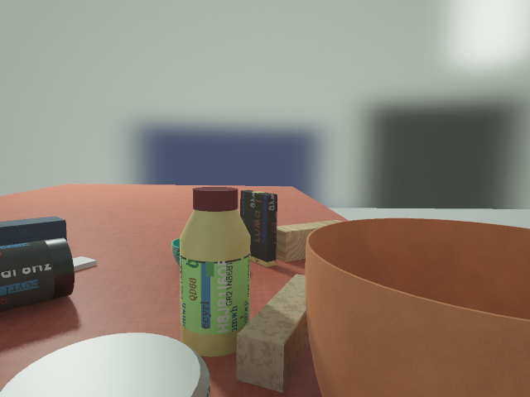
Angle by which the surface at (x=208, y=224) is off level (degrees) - 63 deg
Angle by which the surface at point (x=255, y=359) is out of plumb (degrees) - 0 deg
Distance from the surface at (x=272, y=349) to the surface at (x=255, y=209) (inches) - 9.3 inches
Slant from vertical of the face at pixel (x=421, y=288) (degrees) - 10 deg
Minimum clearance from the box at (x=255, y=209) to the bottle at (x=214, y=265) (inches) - 5.4 inches
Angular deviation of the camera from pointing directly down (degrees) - 83 deg
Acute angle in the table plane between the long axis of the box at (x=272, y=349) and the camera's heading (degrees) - 22 deg
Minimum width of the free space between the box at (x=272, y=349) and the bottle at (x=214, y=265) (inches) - 0.4 inches
